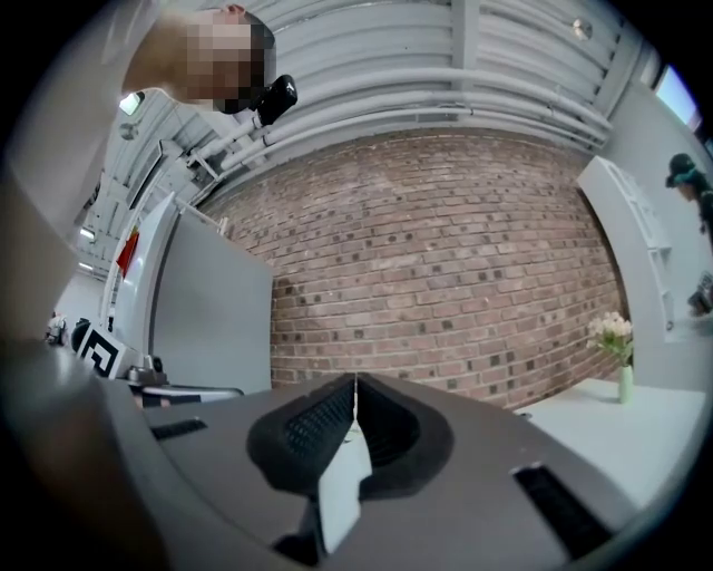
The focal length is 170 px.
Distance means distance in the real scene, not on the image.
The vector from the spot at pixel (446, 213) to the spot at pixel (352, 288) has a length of 59 cm.
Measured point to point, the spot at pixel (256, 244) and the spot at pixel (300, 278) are 44 cm apart.
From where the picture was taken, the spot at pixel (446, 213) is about 74 cm away.
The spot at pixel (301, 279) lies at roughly 82 cm from the camera.
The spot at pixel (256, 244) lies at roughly 97 cm from the camera.
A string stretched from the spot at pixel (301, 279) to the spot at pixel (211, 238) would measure 44 cm.
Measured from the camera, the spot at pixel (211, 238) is 45 cm away.
